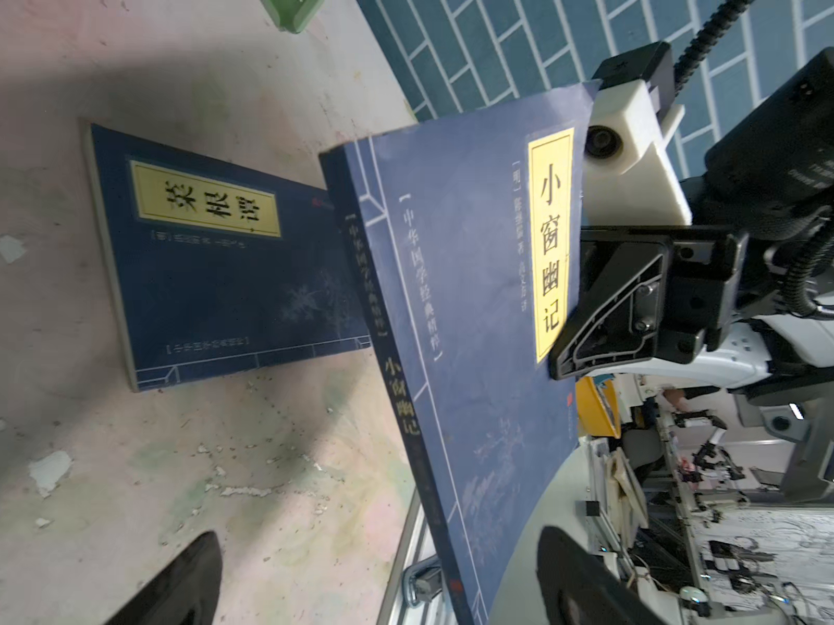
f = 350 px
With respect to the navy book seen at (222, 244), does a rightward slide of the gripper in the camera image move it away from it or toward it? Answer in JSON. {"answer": "away from it"}
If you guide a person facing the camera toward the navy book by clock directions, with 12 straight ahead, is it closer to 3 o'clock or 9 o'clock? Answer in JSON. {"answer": "3 o'clock"}
